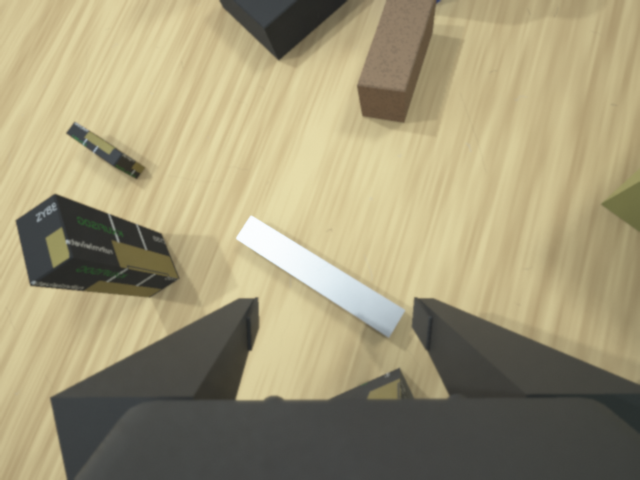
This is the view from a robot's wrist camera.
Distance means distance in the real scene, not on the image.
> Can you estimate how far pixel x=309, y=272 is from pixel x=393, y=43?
14 centimetres
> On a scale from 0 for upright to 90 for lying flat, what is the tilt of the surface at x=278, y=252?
90 degrees
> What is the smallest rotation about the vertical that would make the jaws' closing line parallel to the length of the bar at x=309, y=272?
33 degrees
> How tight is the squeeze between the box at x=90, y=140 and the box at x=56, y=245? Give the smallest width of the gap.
5 centimetres
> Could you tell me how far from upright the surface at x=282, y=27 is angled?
0 degrees
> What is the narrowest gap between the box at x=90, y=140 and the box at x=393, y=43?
17 centimetres
